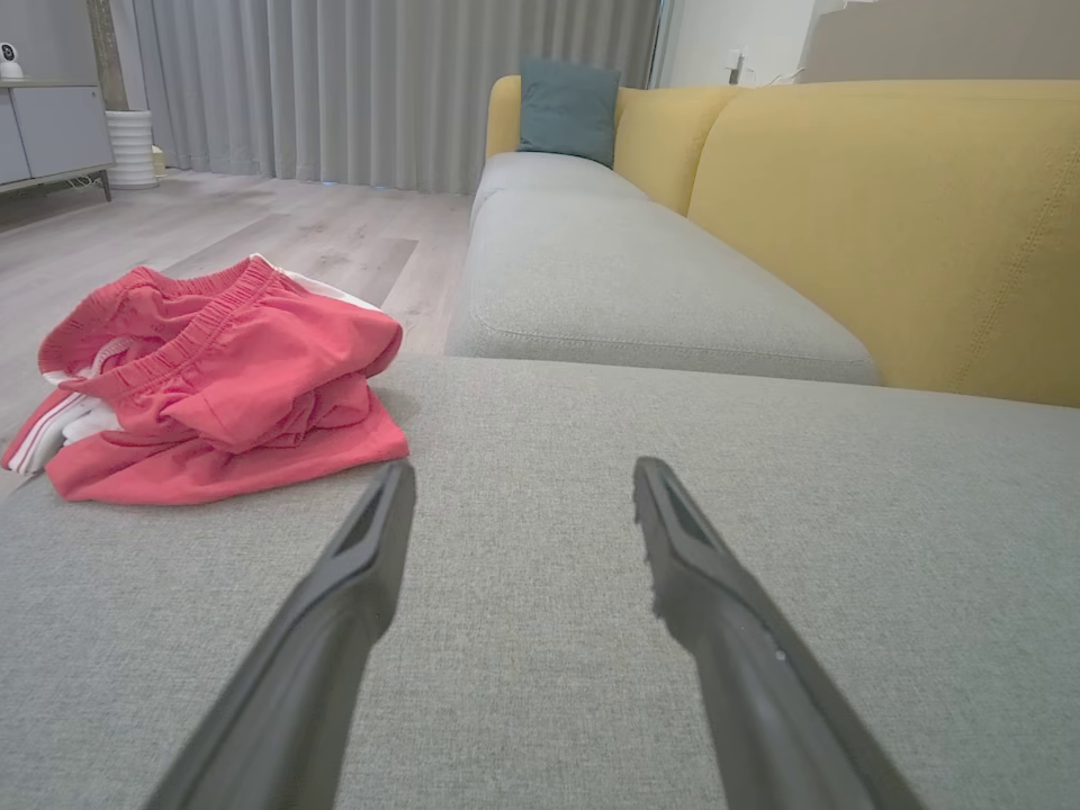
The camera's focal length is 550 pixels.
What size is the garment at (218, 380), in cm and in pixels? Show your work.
Real size: about 22.4 cm
Edge pixels: (45, 399), (392, 361)
Apparent size = sqrt((392 - 45)^2 + (399 - 361)^2) = 349 px
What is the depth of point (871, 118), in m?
0.834
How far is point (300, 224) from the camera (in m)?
2.443
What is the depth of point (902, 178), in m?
0.740
